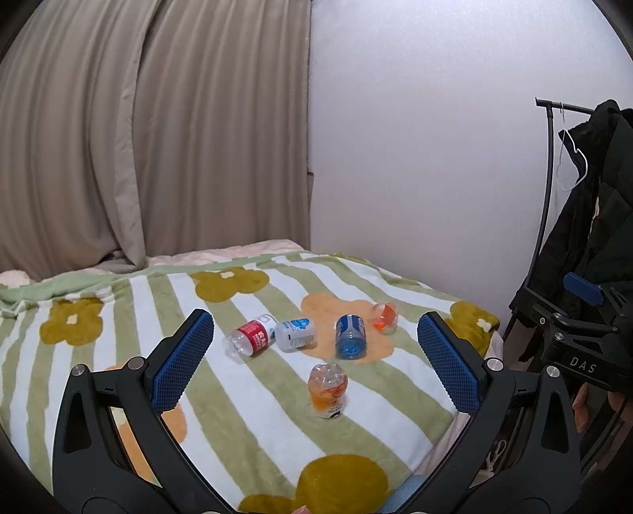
From the camera's viewpoint, the closer of point (x=512, y=151) and point (x=306, y=364) is point (x=306, y=364).
The distance from point (x=230, y=433) to point (x=512, y=151) is 983 millimeters.
The distance of point (x=247, y=239) from point (x=306, y=364) is about 915 millimeters.
From point (x=133, y=126) to point (x=254, y=98) it is 600 millimeters.
The estimated depth of point (x=247, y=239) from the camera is 1251 millimeters.
Point (x=133, y=126) lies at roughly 718 millimeters from the camera.
The camera is separated from point (x=254, y=98) by 1013 millimeters.
